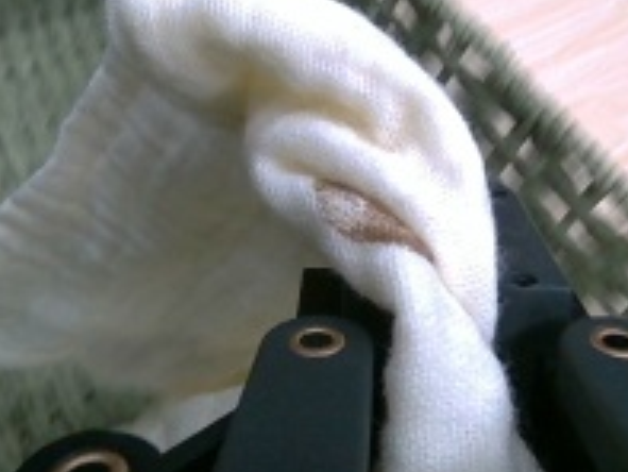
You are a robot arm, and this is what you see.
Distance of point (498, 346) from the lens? 84 millimetres
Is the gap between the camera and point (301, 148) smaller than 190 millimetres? yep
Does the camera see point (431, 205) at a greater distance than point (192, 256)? nope
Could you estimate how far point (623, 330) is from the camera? 74 millimetres
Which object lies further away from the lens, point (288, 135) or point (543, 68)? point (543, 68)
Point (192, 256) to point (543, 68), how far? 269 millimetres
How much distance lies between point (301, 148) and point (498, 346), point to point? 35 millimetres
